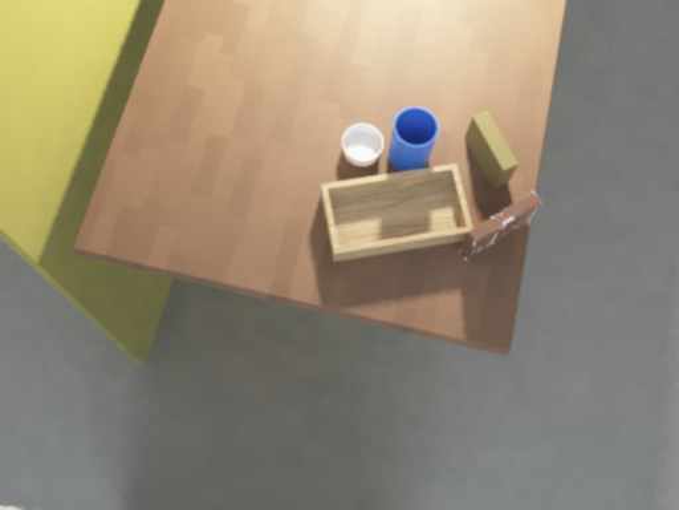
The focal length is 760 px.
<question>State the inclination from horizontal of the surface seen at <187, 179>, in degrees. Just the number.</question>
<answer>0</answer>
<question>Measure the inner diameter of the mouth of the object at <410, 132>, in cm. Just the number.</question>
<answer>6</answer>
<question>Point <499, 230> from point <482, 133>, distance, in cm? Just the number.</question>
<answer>15</answer>
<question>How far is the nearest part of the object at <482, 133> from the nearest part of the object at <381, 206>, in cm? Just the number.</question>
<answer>4</answer>
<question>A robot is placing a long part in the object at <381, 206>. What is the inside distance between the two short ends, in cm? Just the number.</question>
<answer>18</answer>
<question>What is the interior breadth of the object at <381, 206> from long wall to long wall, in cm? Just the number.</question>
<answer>9</answer>
